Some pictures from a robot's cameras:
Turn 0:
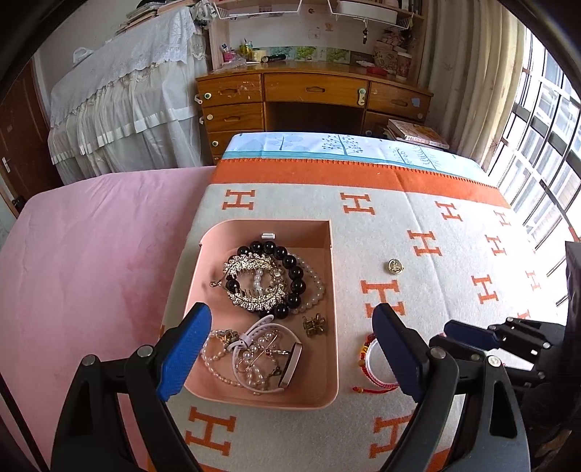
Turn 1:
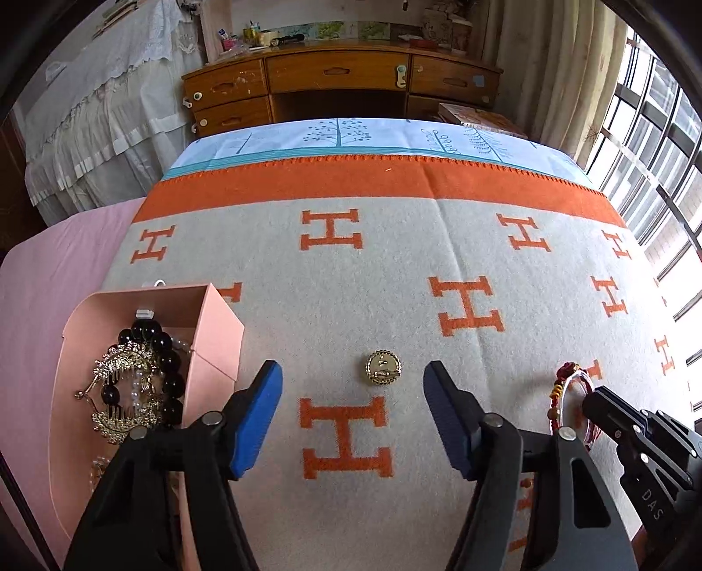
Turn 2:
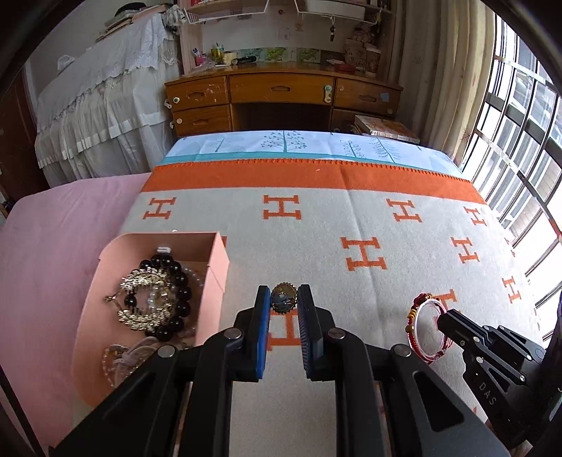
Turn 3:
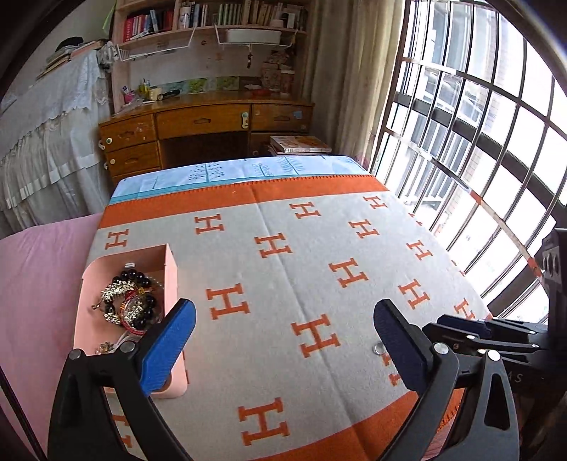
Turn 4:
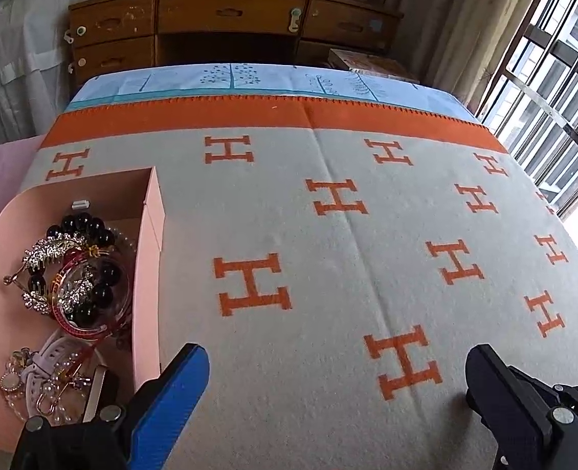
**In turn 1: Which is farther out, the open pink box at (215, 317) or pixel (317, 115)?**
pixel (317, 115)

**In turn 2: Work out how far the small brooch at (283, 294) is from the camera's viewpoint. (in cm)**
12.6

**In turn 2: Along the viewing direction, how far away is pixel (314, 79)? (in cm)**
77.7

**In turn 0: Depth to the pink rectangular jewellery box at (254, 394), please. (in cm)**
16.7

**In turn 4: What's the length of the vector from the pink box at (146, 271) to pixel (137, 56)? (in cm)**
108.2

